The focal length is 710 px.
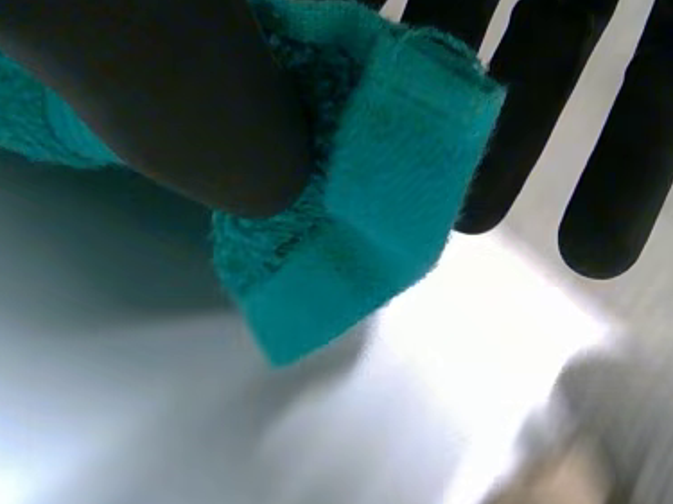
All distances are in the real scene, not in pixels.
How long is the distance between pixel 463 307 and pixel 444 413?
0.380ft

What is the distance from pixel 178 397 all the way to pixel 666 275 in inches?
17.59

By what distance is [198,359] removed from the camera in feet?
0.838

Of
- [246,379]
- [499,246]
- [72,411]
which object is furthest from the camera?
[499,246]

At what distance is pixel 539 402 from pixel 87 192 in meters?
0.246

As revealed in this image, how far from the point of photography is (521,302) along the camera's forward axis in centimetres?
48.0

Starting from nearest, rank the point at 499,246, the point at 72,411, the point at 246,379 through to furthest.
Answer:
1. the point at 72,411
2. the point at 246,379
3. the point at 499,246

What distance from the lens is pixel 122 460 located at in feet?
0.671

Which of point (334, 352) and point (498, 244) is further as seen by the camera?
point (498, 244)

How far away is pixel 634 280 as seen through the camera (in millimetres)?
562

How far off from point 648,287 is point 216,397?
430 mm

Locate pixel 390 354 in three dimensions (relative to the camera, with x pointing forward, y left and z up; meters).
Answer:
(0.329, -0.025, -0.048)

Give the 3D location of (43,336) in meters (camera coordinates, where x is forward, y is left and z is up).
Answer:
(0.226, 0.091, -0.026)

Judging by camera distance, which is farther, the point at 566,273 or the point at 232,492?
the point at 566,273

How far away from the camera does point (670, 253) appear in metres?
0.545

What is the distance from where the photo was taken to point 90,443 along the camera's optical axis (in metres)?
0.203

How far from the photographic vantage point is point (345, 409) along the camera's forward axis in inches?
10.88

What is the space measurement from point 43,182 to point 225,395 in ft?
0.380

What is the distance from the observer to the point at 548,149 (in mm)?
563

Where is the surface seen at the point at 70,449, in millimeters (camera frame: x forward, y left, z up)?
(199, 73, -54)

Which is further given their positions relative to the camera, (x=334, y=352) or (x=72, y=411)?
(x=334, y=352)

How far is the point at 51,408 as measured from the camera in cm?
20.6

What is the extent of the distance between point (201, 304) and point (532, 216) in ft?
1.224
